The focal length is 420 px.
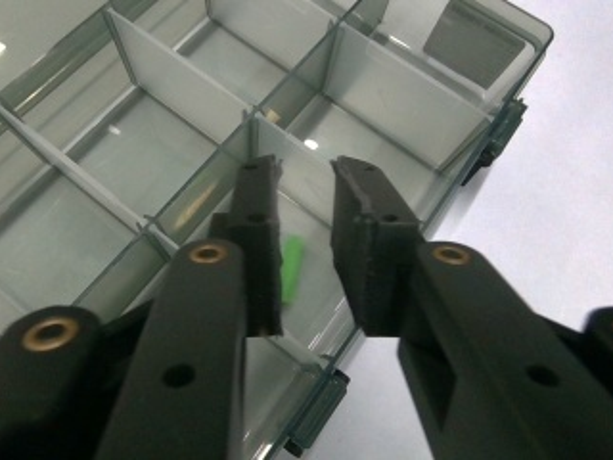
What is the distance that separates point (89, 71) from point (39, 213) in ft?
0.214

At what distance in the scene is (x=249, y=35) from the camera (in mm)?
182

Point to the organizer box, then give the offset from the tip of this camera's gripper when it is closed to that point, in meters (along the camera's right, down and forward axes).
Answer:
(163,87), offset (-0.054, -0.051, 0.051)

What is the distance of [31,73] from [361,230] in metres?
0.115

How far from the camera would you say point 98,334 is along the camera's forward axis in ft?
0.203

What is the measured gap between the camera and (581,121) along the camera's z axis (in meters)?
0.199

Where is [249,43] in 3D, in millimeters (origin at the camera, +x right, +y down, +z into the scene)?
(-26, -85, 187)

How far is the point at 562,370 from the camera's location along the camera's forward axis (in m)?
0.056

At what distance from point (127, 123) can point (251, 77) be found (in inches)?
2.25

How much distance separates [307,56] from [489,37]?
80 millimetres

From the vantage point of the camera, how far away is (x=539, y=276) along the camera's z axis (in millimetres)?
171

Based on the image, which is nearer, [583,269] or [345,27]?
[345,27]

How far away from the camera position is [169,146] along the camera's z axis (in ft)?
0.550

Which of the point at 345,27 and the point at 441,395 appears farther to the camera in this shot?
the point at 345,27

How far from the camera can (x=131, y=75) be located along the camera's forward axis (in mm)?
166

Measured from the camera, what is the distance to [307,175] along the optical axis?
0.470ft

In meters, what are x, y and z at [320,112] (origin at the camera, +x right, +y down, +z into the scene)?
(0.006, -0.051, 0.181)

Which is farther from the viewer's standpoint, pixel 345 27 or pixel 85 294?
pixel 345 27
